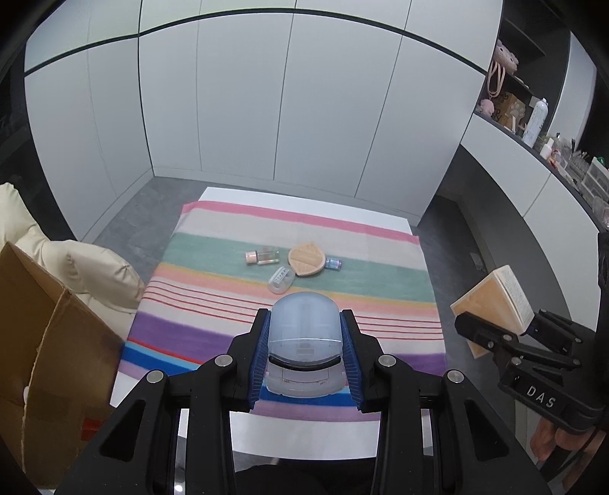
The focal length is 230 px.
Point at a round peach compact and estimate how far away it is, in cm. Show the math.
Location: (306, 260)
Endpoints: (292, 269), (321, 250)
Size in pixels = √((321 - 292)² + (269 - 250)²) = 35 px
True size ≈ 6.2 cm
Distance = focal length × true size / size in pixels = 230 × 6.2 / 35 = 40.7 cm
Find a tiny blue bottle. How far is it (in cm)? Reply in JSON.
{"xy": [333, 262], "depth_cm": 42.7}
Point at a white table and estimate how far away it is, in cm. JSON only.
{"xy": [305, 430], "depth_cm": 25.3}
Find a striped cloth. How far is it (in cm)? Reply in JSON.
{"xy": [228, 305], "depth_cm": 36.1}
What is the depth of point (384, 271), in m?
0.455
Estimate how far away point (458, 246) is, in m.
1.284
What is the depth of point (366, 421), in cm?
26.7
